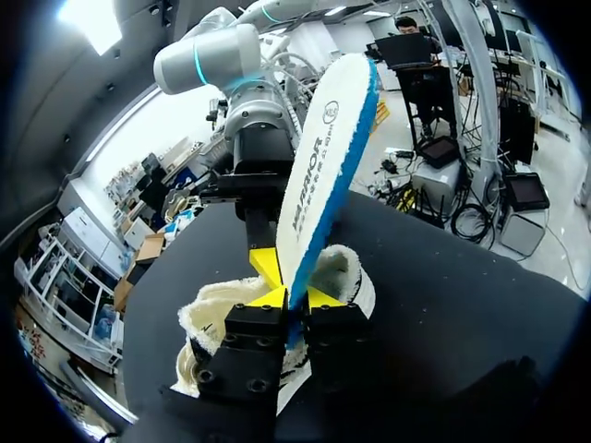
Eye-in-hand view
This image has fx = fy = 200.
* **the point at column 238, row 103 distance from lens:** 22.6 centimeters
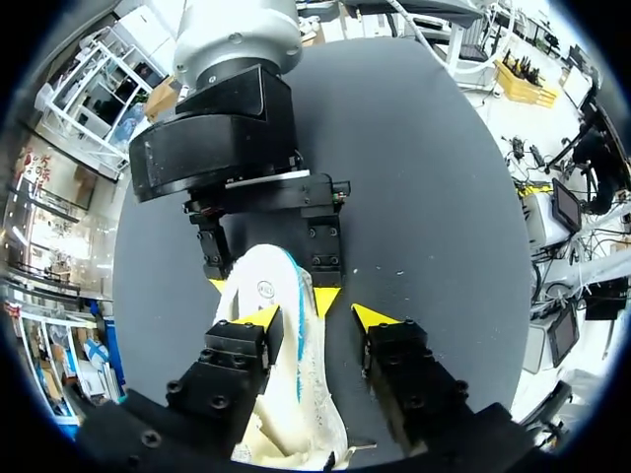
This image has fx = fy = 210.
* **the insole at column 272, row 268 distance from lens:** 13.8 centimeters
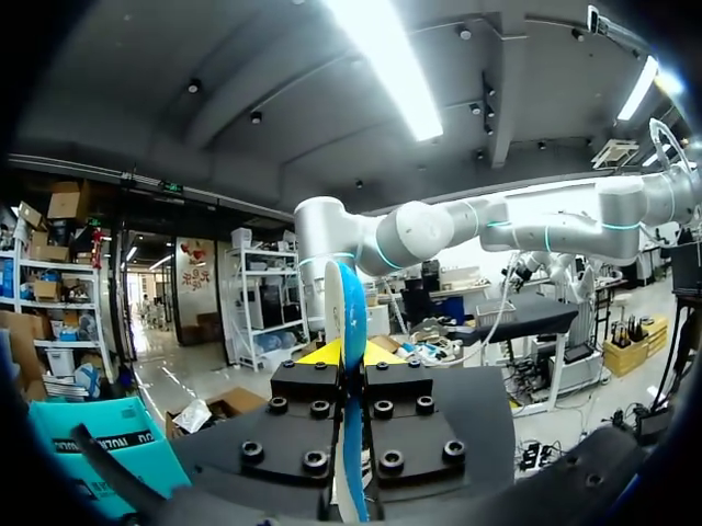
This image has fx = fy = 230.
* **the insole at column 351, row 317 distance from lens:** 10.1 centimeters
